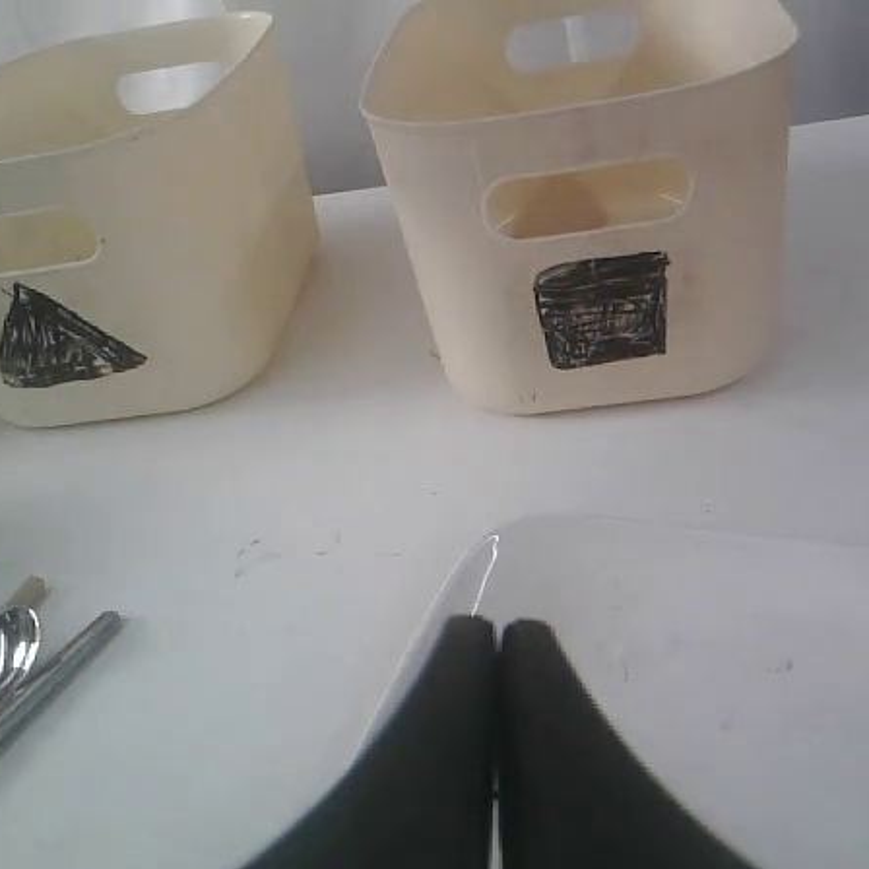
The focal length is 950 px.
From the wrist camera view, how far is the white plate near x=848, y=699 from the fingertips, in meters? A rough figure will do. 0.23 m
